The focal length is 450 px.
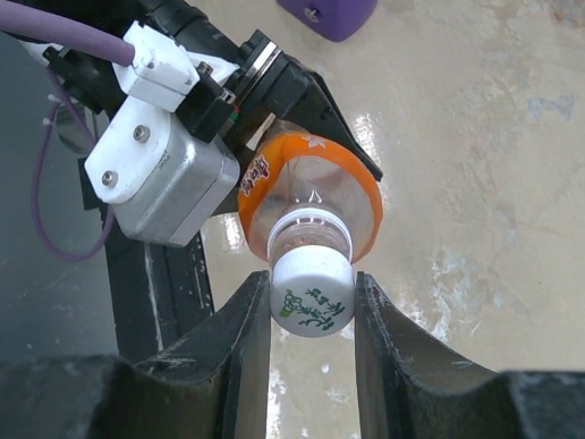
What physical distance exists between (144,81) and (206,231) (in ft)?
1.321

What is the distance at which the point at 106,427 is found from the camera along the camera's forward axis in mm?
33

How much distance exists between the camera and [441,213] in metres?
0.500

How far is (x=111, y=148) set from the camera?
160 millimetres

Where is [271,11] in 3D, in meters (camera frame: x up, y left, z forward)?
(0.265, 0.026, 0.575)

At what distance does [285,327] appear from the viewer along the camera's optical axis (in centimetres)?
9.6

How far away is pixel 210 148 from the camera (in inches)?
6.00

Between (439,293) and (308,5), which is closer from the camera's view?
(439,293)

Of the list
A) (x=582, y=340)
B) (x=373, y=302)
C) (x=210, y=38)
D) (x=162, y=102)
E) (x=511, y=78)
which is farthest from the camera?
(x=511, y=78)

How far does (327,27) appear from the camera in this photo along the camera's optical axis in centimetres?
54.0

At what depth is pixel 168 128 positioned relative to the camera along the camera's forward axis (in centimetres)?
14.6

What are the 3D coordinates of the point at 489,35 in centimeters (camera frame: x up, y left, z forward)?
(22.7, -24.3, 53.9)

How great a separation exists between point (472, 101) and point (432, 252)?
190mm

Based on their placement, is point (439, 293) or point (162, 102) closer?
point (162, 102)

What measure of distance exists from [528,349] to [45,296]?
542mm

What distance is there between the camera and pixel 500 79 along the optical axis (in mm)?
525

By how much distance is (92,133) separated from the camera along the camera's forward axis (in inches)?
21.94

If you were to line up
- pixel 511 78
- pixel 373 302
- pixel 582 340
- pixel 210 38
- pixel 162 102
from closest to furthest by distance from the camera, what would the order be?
pixel 373 302 < pixel 162 102 < pixel 210 38 < pixel 582 340 < pixel 511 78

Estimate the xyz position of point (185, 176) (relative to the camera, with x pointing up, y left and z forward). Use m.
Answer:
(0.014, 0.034, 0.147)

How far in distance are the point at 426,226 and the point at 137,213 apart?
40.3cm

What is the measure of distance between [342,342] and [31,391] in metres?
0.062

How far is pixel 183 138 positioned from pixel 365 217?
0.077 metres

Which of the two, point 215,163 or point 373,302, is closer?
point 373,302
